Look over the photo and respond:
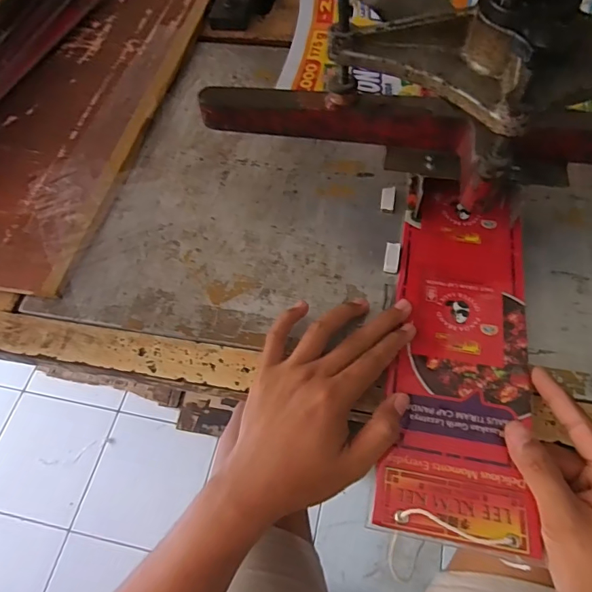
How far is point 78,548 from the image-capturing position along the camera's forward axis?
1.153 meters

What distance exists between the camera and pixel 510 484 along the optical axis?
29.2 cm

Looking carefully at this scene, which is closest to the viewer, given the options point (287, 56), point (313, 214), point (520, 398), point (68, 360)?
point (520, 398)

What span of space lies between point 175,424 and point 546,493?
113.8cm

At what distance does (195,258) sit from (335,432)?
206 millimetres

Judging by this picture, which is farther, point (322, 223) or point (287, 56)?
point (287, 56)

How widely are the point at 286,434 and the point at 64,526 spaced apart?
1147 millimetres

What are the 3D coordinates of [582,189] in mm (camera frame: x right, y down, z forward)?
(274, -102, 413)

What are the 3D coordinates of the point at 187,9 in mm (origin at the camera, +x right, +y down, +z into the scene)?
(-144, -380, 591)

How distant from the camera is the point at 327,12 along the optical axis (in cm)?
56.5

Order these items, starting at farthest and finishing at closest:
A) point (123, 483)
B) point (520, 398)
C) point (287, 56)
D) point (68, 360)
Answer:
point (123, 483) > point (287, 56) > point (68, 360) > point (520, 398)

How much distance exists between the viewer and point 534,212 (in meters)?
0.403

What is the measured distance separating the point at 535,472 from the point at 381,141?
27.6 centimetres

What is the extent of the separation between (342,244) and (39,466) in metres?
1.196

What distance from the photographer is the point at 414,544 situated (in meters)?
1.045

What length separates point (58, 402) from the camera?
1295 mm

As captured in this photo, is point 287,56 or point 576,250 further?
point 287,56

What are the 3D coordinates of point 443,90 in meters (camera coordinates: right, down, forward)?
(0.102, -0.141, 0.300)

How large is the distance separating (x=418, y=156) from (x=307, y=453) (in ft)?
0.877

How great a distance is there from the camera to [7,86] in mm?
522

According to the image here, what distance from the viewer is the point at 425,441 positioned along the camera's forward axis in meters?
0.313

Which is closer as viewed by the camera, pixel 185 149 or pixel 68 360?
pixel 68 360

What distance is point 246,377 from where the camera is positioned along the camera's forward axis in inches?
14.08
